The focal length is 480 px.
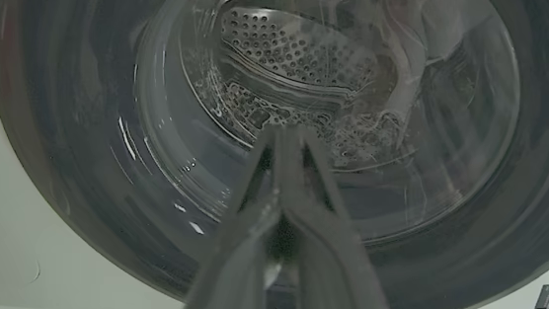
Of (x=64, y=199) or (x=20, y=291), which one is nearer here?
(x=64, y=199)

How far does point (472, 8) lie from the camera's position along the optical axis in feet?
1.067

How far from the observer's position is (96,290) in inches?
22.31

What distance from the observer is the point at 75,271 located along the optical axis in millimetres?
550

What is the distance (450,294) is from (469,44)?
0.807 ft

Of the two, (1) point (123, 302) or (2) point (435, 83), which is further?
(1) point (123, 302)

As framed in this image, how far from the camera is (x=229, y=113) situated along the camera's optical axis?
0.449 metres

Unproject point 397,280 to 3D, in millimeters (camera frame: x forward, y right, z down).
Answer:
(475, 121, 123)

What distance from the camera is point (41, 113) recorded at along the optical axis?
38.1cm

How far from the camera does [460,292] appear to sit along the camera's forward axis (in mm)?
461

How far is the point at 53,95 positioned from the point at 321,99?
22.3 cm

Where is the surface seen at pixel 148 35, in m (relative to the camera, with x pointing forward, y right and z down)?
(0.371, -0.098, -0.094)

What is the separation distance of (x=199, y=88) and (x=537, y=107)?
10.70 inches

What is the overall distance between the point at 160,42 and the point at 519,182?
1.020 feet

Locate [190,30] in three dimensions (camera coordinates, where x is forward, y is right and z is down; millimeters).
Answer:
(384, -68, -101)

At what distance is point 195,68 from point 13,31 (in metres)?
0.141

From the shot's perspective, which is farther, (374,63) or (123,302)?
(123,302)

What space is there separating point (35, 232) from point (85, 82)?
0.225 meters

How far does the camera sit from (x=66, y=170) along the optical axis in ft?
1.345

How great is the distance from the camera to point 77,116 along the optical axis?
389 millimetres

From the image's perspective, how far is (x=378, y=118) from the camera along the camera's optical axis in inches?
17.06
